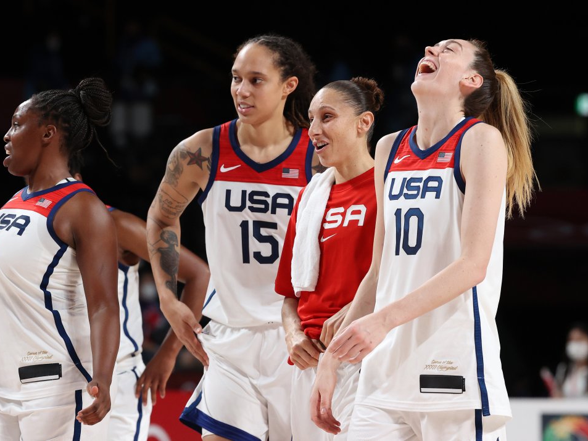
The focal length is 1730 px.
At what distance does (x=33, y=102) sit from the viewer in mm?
7451

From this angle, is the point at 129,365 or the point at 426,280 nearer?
the point at 426,280

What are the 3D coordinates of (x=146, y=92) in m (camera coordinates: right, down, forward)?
(-1.93, -1.68, 22.73)

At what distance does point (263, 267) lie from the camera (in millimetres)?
8070

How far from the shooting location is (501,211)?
19.4 ft

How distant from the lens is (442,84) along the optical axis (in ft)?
19.9

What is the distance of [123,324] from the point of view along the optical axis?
9014 mm

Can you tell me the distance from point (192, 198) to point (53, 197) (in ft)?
5.39

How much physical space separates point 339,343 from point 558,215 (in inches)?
702

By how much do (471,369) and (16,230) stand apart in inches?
90.0

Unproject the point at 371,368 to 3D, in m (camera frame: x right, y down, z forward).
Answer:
(0.26, 0.51, 5.95)

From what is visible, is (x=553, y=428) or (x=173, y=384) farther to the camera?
(x=173, y=384)

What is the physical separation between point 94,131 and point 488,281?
2713 millimetres

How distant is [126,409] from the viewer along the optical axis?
29.1ft

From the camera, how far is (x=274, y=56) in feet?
27.2

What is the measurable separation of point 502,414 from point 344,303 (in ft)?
4.38

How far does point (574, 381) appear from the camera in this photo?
1751 centimetres

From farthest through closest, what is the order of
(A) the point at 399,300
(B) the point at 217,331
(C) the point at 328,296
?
(B) the point at 217,331, (C) the point at 328,296, (A) the point at 399,300

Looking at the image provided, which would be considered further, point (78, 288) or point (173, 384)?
point (173, 384)

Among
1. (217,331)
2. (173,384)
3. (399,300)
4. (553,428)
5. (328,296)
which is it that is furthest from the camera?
(173,384)

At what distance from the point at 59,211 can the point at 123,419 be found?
2.09m

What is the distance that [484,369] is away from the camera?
219 inches

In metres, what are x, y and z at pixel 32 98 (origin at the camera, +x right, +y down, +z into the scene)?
(-1.13, -0.53, 7.48)
